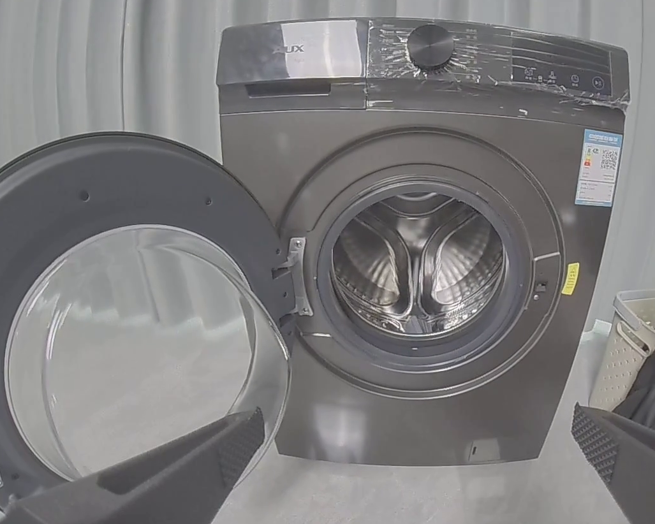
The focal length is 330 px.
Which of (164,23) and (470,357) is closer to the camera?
(470,357)

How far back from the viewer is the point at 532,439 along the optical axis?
562mm

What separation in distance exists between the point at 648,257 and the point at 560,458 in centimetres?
82.2

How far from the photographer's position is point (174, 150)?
325mm

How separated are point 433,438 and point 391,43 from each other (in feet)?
2.272

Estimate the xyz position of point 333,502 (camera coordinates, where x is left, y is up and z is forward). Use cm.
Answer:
(1.0, -49.7, 61.0)

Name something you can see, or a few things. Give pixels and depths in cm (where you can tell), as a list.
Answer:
- basket (629, 338): 51.5 cm
- machine (425, 240)

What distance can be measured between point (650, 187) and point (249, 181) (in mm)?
1224

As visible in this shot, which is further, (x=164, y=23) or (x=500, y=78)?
(x=164, y=23)

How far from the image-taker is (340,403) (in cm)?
60.8

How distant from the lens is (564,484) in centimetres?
52.0

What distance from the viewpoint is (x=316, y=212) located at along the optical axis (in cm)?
49.1

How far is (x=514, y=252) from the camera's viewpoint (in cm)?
43.5

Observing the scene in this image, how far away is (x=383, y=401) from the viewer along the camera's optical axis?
58.4cm

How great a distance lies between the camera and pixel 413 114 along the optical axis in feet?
1.295

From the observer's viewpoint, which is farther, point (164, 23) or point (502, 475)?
point (164, 23)

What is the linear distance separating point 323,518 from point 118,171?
68.0 centimetres

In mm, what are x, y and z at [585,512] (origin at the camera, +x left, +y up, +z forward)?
(-488, -537, 446)
